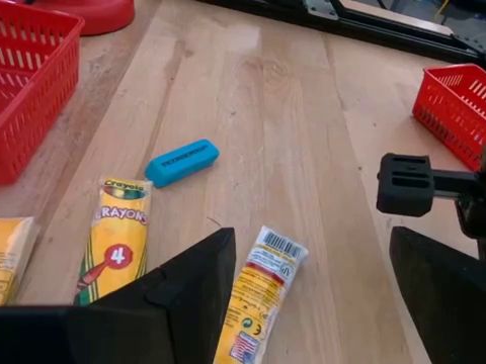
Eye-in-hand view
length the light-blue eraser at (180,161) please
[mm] 60 mm
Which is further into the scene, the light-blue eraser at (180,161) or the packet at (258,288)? The light-blue eraser
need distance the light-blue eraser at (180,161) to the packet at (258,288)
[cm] 11.9 cm
